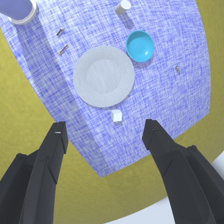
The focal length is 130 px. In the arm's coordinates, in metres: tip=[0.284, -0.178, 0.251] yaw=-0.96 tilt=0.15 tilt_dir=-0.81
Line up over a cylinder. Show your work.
Cylinder: pixel (122, 7)
Going straight down, the gripper lands at: (82, 76)
Gap right in the picture ≈ 0.103 m
Gap up in the picture ≈ 0.195 m
Picture right, in the arm's axes = (cos(yaw), sin(yaw)) = (cos(-0.96), sin(-0.96)) = (0.574, -0.819)
Picture up, in the arm's axes = (-sin(yaw), cos(yaw)) = (0.819, 0.574)
Move = gap right × picture right + gap up × picture up = 0.103 × (0.574, -0.819) + 0.195 × (0.819, 0.574) = (0.219, 0.028) m
Goal = tip + move = (0.284, -0.178) + (0.219, 0.028) = (0.503, -0.150) m
Length of the move = √(0.219² + 0.028²) = 0.221 m
Lined up before the move (within 0.02 m)? 0.221 ≥ 0.02, so no
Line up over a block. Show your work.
Block: pixel (116, 115)
Going straight down, the gripper lands at: (82, 76)
Gap right in the picture ≈ 0.101 m
Gap up in the picture ≈ -0.128 m
Picture right, in the arm's axes = (cos(yaw), sin(yaw)) = (cos(-0.96), sin(-0.96)) = (0.574, -0.819)
Picture up, in the arm's axes = (-sin(yaw), cos(yaw)) = (0.819, 0.574)
Move = gap right × picture right + gap up × picture up = 0.101 × (0.574, -0.819) + (-0.128) × (0.819, 0.574) = (-0.047, -0.156) m
Goal = tip + move = (0.284, -0.178) + (-0.047, -0.156) = (0.237, -0.334) m
Length of the move = √((-0.047)² + (-0.156)²) = 0.163 m
Lined up before the move (within 0.02 m)? 0.163 ≥ 0.02, so no
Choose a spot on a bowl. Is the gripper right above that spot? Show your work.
Bowl: pixel (140, 46)
Going straight down, the gripper lands at: (82, 76)
Gap right in the picture ≈ 0.180 m
Gap up in the picture ≈ 0.094 m
Picture right, in the arm's axes = (cos(yaw), sin(yaw)) = (cos(-0.96), sin(-0.96)) = (0.574, -0.819)
Picture up, in the arm's axes = (-sin(yaw), cos(yaw)) = (0.819, 0.574)
Move = gap right × picture right + gap up × picture up = 0.180 × (0.574, -0.819) + 0.094 × (0.819, 0.574) = (0.180, -0.093) m
Goal = tip + move = (0.284, -0.178) + (0.180, -0.093) = (0.464, -0.271) m
Length of the move = √(0.180² + (-0.093)²) = 0.203 m
Lined up (within 0.02 m)? 0.203 ≥ 0.02, so no
